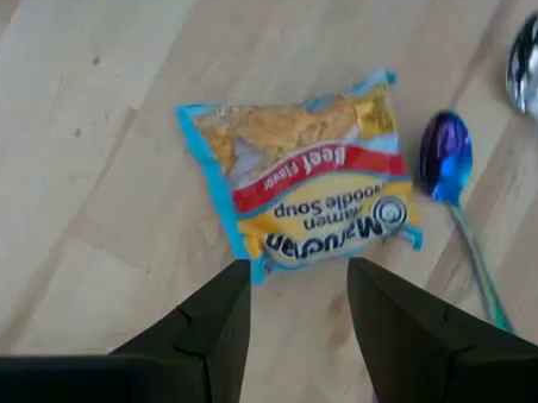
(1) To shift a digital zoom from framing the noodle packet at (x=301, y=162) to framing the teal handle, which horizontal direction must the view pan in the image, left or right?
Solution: right
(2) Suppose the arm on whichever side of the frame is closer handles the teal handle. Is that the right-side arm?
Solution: yes
